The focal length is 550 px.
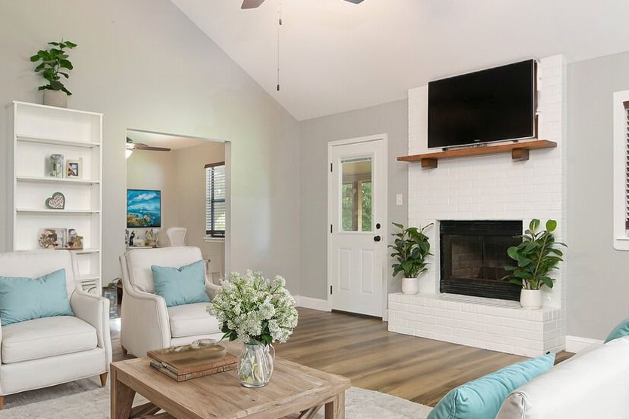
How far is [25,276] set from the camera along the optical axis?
153 inches

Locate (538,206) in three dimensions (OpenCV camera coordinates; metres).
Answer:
(2.04, -0.03, 5.00)

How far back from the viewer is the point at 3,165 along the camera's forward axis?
5116 millimetres

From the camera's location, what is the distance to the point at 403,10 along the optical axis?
5116 millimetres

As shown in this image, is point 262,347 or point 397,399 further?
point 397,399

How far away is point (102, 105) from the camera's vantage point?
571 cm

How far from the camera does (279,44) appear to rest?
6266mm

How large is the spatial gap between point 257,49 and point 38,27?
7.58 ft

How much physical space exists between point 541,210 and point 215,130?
12.4 feet

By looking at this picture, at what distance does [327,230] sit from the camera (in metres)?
7.12

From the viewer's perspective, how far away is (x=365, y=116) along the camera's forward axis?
22.1 feet

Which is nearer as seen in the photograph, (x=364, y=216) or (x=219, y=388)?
(x=219, y=388)

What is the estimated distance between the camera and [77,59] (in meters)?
5.57

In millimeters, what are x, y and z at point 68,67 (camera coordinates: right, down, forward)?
(-2308, -1330, 5185)

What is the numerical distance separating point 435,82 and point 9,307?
4360mm

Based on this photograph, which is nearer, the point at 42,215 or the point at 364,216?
the point at 42,215

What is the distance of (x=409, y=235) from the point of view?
5938 mm

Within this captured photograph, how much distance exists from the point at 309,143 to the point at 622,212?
4.00 m

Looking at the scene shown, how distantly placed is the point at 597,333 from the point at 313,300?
353 cm

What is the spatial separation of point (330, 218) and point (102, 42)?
3.31 meters

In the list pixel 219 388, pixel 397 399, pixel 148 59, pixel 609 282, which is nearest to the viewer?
pixel 219 388

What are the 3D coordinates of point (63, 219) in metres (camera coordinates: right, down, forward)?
(-2.50, 0.10, 5.50)

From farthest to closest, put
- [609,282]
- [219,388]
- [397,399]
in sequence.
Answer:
[609,282] → [397,399] → [219,388]
